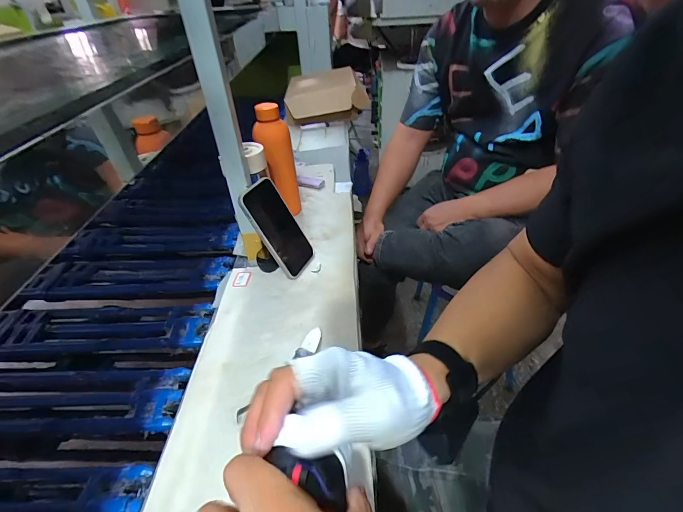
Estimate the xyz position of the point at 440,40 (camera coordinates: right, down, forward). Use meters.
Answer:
(0.228, -0.494, 0.819)

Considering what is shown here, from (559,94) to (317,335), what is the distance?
2.068ft

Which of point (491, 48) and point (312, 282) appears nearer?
point (312, 282)

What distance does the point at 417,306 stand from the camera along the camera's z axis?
1.48 meters

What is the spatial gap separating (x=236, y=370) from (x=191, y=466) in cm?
11.6

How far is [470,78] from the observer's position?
2.593 feet

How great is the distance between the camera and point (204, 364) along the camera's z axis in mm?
480

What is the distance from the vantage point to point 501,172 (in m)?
0.82

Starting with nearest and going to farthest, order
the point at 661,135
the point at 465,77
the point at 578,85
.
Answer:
the point at 661,135
the point at 578,85
the point at 465,77

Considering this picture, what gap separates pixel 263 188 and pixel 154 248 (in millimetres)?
402

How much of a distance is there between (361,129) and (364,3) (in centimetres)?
105.4

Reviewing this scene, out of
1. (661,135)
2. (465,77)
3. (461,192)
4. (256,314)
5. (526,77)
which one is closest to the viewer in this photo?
(661,135)

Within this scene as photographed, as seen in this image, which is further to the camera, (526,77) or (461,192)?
(461,192)

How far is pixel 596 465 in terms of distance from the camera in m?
0.21

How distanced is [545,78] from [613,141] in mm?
571

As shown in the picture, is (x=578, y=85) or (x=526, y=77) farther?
(x=526, y=77)

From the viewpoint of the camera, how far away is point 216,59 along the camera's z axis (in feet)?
1.49

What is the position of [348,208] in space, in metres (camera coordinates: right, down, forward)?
(0.015, -0.106, 0.793)

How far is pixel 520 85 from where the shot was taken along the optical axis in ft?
2.43

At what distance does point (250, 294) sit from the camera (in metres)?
0.58

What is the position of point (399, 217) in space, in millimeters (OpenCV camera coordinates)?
(160, -105, 983)

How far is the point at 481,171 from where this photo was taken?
850mm

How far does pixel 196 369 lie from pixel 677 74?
1.757 feet
